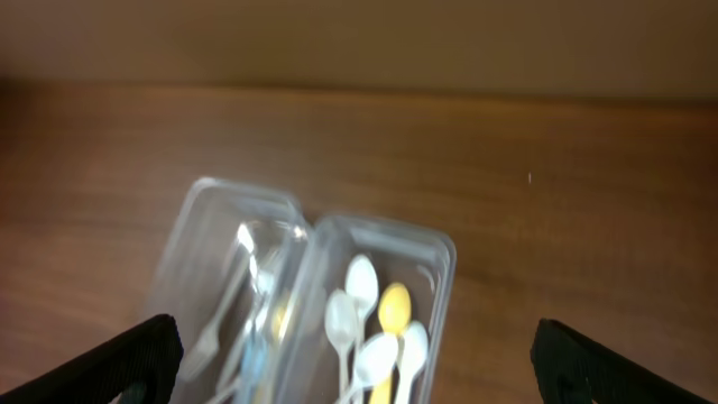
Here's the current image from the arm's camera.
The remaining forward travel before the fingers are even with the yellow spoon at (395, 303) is 237 millimetres.
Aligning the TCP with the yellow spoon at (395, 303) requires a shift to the right.
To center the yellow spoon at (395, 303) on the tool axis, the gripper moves 41 millimetres to the right and 190 millimetres down.
